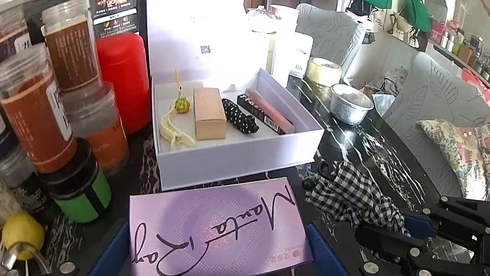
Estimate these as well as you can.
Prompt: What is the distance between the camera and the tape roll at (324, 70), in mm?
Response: The tape roll at (324, 70) sits about 497 mm away.

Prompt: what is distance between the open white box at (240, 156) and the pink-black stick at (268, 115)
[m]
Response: My estimate is 0.122 m.

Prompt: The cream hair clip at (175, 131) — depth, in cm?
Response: Approximately 32.0 cm.

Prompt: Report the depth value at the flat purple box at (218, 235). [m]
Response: 0.101 m or so.

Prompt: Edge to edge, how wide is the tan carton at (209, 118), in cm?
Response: I'd estimate 4.5 cm.

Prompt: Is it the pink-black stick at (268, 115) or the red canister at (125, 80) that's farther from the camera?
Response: The pink-black stick is further.

